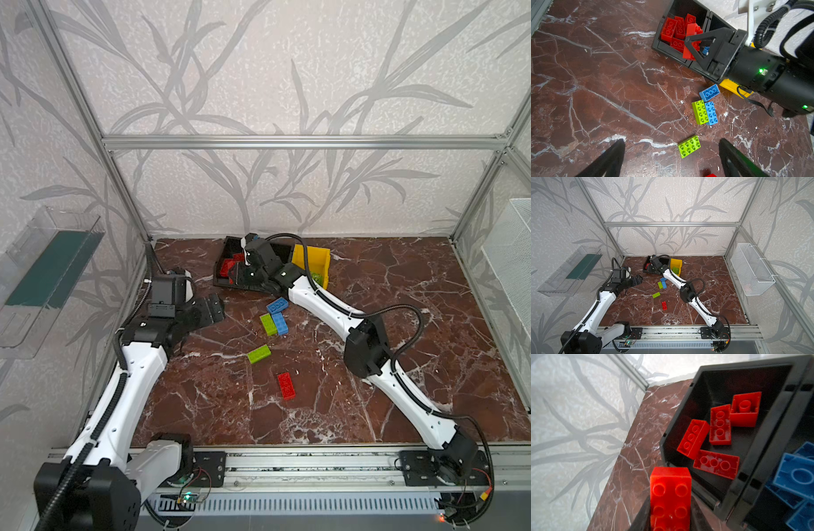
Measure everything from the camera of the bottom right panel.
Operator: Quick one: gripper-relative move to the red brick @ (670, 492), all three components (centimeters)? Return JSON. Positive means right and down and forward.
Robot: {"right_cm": 0.0, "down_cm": -2.4, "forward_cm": -1.1}
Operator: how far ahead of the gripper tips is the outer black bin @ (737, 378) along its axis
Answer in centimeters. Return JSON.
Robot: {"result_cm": 10.1}
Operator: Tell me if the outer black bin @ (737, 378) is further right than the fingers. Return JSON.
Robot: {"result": true}
